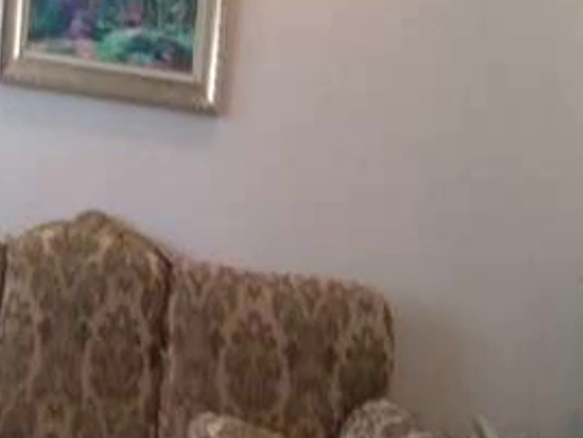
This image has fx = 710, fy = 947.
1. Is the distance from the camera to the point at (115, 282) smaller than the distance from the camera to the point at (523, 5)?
yes
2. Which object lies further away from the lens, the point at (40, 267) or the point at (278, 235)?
point at (278, 235)
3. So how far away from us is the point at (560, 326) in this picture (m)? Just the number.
2.83
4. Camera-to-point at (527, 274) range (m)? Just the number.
2.81
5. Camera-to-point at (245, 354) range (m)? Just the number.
2.24
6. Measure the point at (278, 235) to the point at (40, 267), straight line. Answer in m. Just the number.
0.88
